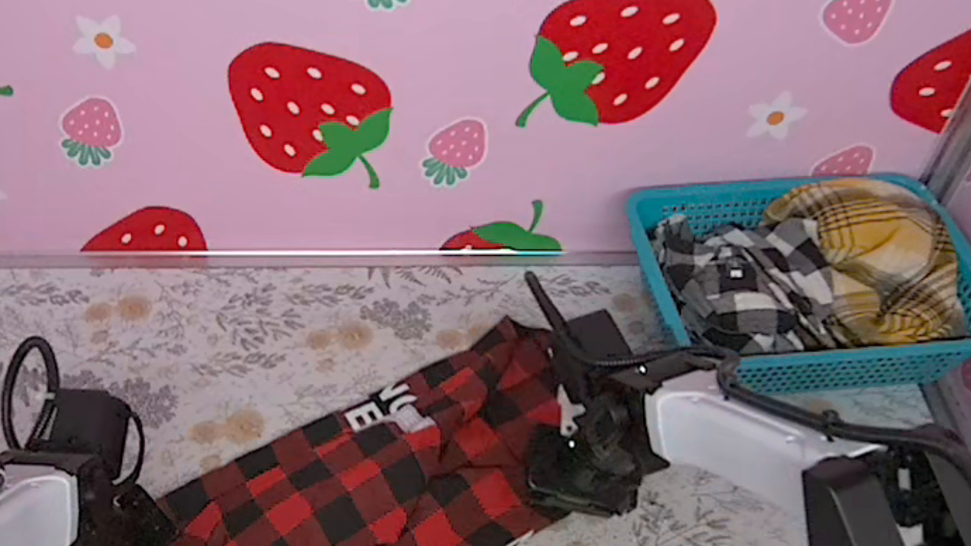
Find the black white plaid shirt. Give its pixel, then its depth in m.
(766, 289), 1.079 m
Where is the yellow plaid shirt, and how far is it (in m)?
(891, 263), 1.090 m
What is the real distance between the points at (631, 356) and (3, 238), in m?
0.773
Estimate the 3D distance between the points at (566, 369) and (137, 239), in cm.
61.9
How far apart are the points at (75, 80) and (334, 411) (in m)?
0.444
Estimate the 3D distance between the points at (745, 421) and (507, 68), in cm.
55.0
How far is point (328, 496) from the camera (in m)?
0.994
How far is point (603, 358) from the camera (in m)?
0.841
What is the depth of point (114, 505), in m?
0.775
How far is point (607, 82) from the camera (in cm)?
109.1
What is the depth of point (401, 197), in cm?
120.9
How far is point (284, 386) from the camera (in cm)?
111.9
